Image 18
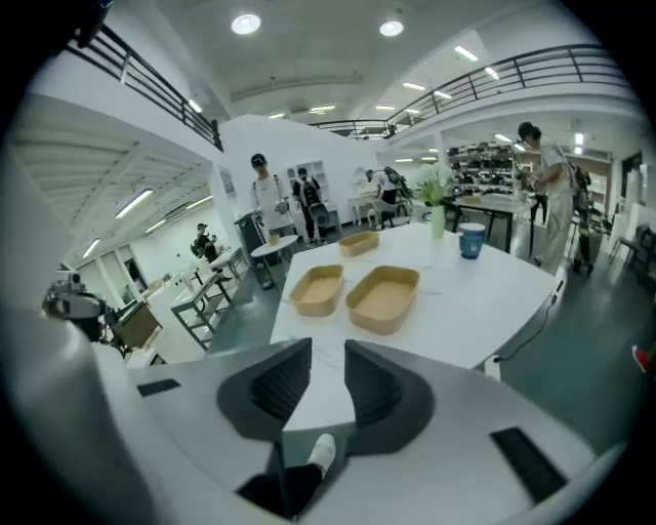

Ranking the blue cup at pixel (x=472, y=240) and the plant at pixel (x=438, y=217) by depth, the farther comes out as the plant.
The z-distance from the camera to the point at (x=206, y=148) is 206.9 cm.
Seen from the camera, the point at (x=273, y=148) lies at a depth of 307.8 cm.
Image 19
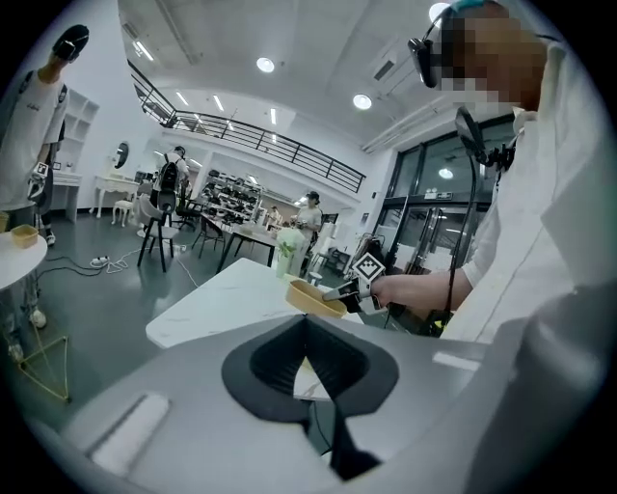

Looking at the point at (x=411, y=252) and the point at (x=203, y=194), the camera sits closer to the point at (x=411, y=252).
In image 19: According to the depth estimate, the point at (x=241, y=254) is 273.2 cm from the camera.
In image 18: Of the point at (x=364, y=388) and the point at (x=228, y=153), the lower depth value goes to the point at (x=364, y=388).
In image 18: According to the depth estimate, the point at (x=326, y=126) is 401.4 cm from the camera.
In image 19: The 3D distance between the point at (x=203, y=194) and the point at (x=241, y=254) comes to 295.7 cm.
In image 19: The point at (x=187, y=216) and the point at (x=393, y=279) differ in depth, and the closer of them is the point at (x=393, y=279).
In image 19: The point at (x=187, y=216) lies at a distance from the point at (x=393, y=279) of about 419.9 cm.
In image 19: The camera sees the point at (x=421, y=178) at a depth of 287.4 cm.
